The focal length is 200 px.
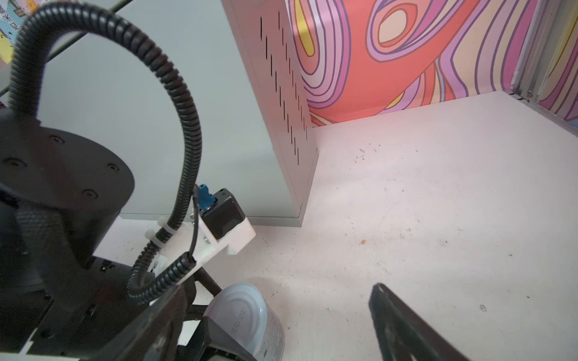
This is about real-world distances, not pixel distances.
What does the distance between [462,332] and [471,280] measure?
5.5 centimetres

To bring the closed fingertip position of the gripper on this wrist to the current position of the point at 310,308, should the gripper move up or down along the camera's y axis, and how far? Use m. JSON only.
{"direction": "down", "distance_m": 0.100}

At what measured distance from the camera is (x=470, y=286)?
0.22 metres

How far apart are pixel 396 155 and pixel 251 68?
0.33 m

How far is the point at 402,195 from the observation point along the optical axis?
1.089 feet

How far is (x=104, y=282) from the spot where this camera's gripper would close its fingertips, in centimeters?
12.7

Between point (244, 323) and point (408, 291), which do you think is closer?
point (244, 323)

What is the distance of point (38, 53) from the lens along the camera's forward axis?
0.08 meters

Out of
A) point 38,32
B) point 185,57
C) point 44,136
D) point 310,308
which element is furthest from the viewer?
point 310,308

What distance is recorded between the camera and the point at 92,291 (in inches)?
5.19

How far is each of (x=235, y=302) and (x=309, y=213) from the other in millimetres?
201

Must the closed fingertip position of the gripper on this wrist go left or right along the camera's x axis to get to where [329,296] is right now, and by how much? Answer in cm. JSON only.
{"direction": "right", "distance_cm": 6.8}

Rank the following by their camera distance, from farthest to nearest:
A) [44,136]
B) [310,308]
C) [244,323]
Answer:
[310,308] > [244,323] > [44,136]

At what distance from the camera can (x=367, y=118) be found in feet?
1.81

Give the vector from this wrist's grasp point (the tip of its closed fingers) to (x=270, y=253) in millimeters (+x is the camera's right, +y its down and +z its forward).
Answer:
(-10, 62, 236)

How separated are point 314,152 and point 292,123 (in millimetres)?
141

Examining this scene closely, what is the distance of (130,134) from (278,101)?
24.9 centimetres

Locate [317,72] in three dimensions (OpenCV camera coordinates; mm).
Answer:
(113, -280, 565)

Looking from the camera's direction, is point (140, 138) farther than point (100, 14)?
Yes

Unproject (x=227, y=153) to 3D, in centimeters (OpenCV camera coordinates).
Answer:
(-7.2, -3.6, 29.4)

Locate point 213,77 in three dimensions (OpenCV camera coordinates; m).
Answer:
(-0.070, -0.107, 0.227)

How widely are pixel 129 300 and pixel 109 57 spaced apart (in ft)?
0.88

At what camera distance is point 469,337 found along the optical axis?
0.623ft

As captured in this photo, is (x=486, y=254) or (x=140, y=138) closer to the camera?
(x=486, y=254)

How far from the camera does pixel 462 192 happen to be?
0.30 metres

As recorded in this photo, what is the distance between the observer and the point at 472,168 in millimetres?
327

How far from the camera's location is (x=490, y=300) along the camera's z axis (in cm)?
20.4
